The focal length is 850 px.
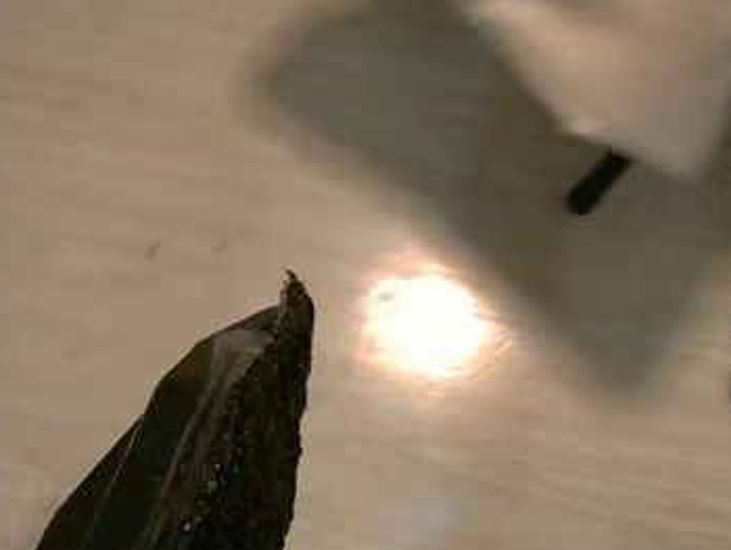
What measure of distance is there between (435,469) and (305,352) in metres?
0.563

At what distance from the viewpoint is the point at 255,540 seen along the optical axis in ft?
0.280

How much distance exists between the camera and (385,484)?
0.661 m

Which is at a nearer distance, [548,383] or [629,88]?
[629,88]

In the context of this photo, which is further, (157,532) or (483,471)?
(483,471)

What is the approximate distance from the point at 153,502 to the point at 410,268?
0.619m

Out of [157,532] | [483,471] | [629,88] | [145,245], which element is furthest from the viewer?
[145,245]

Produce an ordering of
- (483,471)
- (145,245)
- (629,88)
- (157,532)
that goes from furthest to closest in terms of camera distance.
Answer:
(145,245) > (483,471) > (629,88) > (157,532)

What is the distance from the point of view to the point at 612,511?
0.639 metres

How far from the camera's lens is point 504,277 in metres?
0.677

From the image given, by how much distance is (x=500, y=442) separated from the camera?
651 millimetres

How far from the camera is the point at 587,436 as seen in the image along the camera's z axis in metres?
0.646

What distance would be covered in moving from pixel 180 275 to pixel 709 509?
1.527 ft

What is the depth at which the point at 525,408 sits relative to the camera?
25.72 inches

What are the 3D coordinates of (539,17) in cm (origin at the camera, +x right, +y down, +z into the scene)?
(5.1, -7.6, 24.4)

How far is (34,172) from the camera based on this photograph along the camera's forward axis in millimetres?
823

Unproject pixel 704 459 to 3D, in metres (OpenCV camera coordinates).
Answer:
(0.263, 0.143, 0.638)

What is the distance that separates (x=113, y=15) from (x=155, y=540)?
821mm

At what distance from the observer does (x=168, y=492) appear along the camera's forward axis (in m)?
0.078

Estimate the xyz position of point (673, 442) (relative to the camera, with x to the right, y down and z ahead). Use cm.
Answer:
(23.9, 13.0, 64.1)

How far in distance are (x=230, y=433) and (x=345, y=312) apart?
1.989 ft

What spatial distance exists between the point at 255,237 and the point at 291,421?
2.071ft
